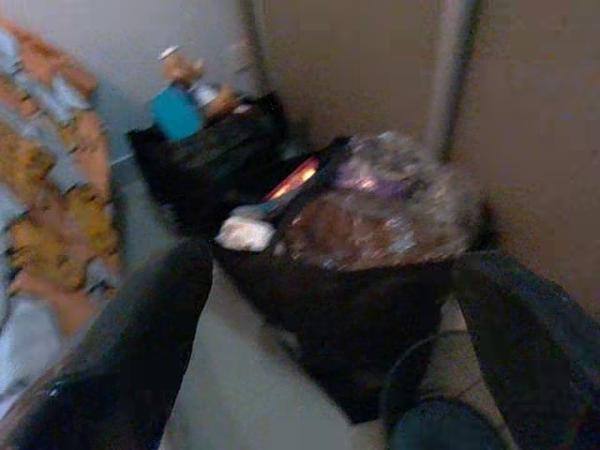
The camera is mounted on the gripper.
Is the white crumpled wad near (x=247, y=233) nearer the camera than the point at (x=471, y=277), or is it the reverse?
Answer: The point at (x=471, y=277).
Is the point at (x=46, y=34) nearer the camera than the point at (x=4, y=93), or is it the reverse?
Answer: The point at (x=4, y=93).
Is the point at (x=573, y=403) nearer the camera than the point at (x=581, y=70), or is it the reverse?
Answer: The point at (x=573, y=403).
